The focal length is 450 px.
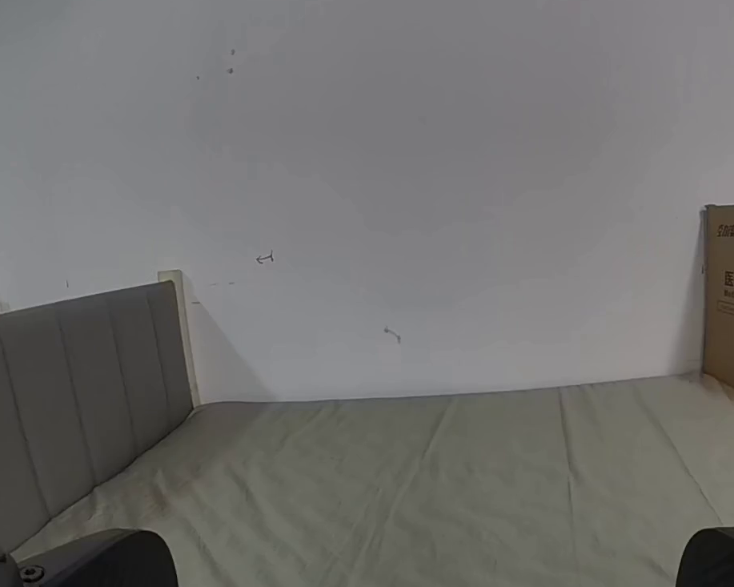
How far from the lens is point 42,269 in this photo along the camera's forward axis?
132.5 cm

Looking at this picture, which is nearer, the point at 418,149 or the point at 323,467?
the point at 323,467

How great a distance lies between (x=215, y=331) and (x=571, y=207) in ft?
3.395

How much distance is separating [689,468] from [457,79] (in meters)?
1.043

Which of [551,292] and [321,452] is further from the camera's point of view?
[551,292]

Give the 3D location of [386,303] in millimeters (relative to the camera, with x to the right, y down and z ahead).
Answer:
(50, 25, 1185)

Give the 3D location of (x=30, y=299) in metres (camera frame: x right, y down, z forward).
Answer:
(-1.203, 0.011, 1.346)

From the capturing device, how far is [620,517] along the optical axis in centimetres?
52.1

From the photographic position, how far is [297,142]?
116.8cm

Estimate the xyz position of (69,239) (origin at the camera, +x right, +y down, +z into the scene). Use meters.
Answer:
(-0.981, -0.182, 1.296)

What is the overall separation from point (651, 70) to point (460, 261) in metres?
0.787

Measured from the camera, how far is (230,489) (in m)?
0.732

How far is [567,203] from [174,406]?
1149 millimetres

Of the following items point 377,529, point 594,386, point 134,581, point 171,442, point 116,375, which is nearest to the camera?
point 134,581

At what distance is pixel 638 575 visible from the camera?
39.9 centimetres

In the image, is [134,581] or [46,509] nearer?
[134,581]

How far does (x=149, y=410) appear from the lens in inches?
38.89

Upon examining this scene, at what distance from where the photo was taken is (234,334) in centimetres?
125.0

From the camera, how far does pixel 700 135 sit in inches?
39.50

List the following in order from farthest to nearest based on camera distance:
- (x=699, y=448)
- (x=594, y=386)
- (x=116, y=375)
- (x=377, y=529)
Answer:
(x=594, y=386), (x=116, y=375), (x=699, y=448), (x=377, y=529)

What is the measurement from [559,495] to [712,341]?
0.817 m

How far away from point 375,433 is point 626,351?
732 mm

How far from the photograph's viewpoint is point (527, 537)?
52.3cm
